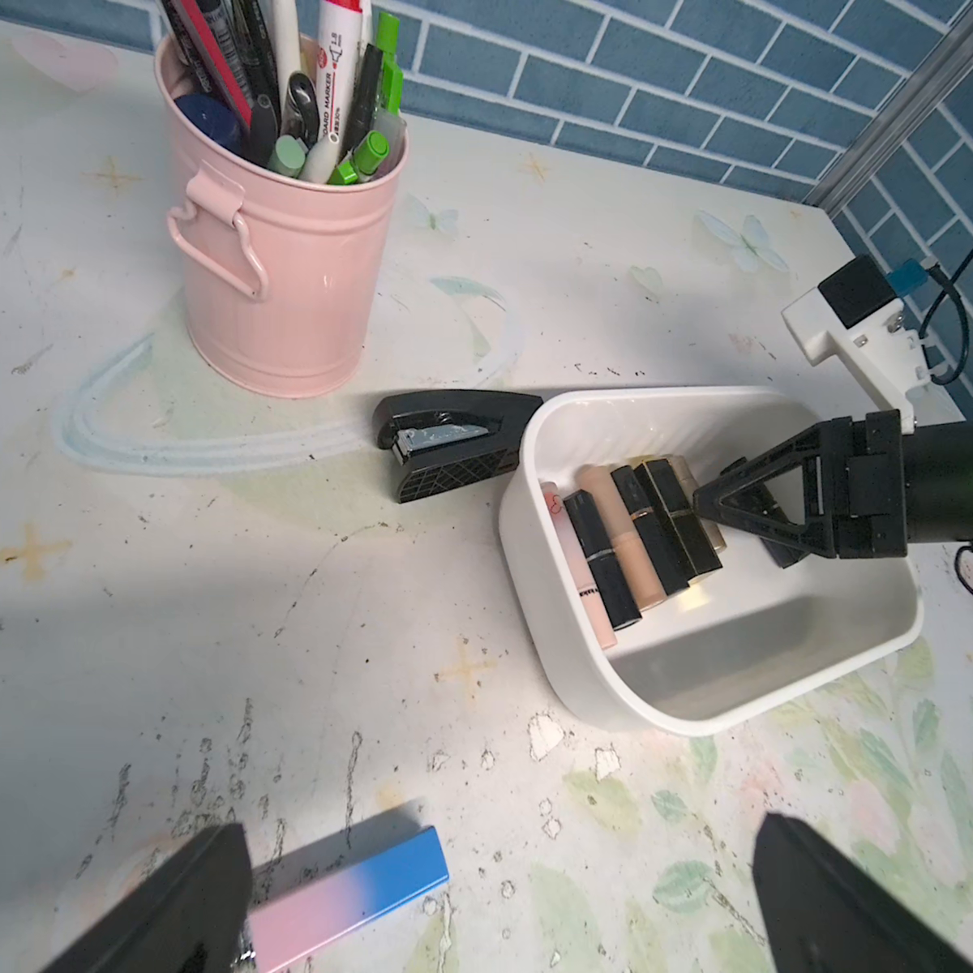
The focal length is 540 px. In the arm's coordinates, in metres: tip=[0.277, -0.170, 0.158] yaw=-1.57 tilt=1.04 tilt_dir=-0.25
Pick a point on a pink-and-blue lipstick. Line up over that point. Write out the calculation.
Pink-and-blue lipstick: pixel (353, 885)
Where the gripper would land: (350, 844)
Offset right in the image ≈ 0.000 m
Offset up in the image ≈ -0.012 m
Image right, in the arm's axes = (cos(yaw), sin(yaw)) = (cos(-1.57), sin(-1.57)) = (0.001, -1.000)
Image up, in the arm's axes = (-sin(yaw), cos(yaw)) = (1.000, 0.001)
Move = offset right × image right + offset up × image up = 0.000 × (0.001, -1.000) + (-0.012) × (1.000, 0.001) = (-0.012, 0.000) m
Target = tip + move = (0.277, -0.170) + (-0.012, 0.000) = (0.265, -0.170) m
Length of the move = √((-0.012)² + 0.000²) = 0.012 m
Lined up to begin with (within 0.02 m)? 0.012 < 0.02, so yes
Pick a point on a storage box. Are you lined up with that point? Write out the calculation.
Storage box: pixel (706, 682)
Where the gripper would land: (350, 844)
Offset right in the image ≈ 0.190 m
Offset up in the image ≈ 0.076 m
Image right, in the arm's axes = (cos(yaw), sin(yaw)) = (cos(-1.57), sin(-1.57)) = (0.001, -1.000)
Image up, in the arm's axes = (-sin(yaw), cos(yaw)) = (1.000, 0.001)
Move = offset right × image right + offset up × image up = 0.190 × (0.001, -1.000) + 0.076 × (1.000, 0.001) = (0.076, -0.190) m
Target = tip + move = (0.277, -0.170) + (0.076, -0.190) = (0.353, -0.360) m
Length of the move = √(0.076² + (-0.190)²) = 0.205 m
Lined up (within 0.02 m)? 0.205 ≥ 0.02, so no
